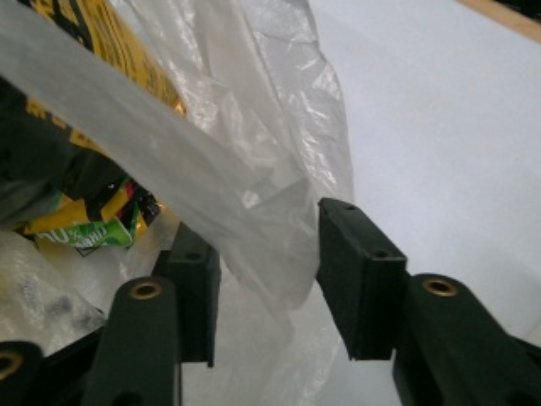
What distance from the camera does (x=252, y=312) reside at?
0.551ft

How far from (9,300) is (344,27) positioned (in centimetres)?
28.7

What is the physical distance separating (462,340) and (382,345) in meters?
0.024

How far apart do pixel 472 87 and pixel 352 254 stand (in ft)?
0.801

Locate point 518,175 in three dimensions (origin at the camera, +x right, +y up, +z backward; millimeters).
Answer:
(146, 17, -230)

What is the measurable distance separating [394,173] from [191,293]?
6.97 inches

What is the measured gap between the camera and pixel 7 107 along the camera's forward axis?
99 millimetres

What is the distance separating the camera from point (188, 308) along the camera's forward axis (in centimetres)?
7.4

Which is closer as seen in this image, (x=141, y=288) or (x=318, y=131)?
(x=141, y=288)

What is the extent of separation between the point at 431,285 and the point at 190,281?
1.84 inches

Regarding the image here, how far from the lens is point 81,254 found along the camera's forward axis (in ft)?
0.562

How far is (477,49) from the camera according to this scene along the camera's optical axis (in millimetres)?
291

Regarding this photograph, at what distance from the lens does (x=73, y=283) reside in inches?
6.43

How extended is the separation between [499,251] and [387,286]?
0.160 meters

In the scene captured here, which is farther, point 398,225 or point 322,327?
point 398,225

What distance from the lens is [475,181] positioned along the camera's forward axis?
0.226 m

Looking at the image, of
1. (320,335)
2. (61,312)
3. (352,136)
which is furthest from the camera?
(352,136)

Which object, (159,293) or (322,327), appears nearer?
(159,293)

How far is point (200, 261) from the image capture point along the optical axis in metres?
0.075

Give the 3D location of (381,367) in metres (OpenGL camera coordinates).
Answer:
(0.049, -0.074, -0.168)

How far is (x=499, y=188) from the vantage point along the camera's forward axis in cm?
22.4

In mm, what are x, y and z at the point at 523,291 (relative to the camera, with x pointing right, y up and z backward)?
(124, -44, -192)

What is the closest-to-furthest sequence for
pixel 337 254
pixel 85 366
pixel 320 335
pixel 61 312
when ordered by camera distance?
pixel 85 366 → pixel 337 254 → pixel 61 312 → pixel 320 335
